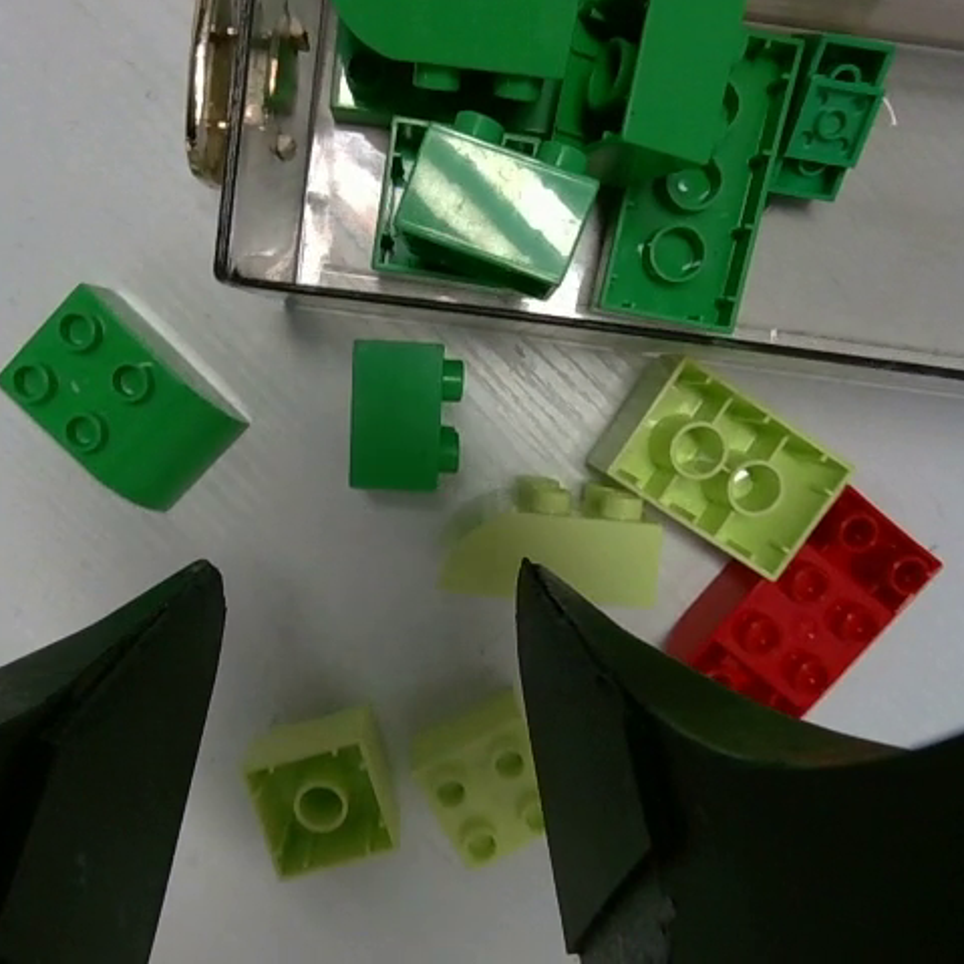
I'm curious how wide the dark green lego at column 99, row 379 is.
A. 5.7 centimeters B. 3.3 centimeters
B
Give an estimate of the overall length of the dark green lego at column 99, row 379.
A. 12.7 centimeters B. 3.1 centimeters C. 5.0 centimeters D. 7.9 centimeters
C
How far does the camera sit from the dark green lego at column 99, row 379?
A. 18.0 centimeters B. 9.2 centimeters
A
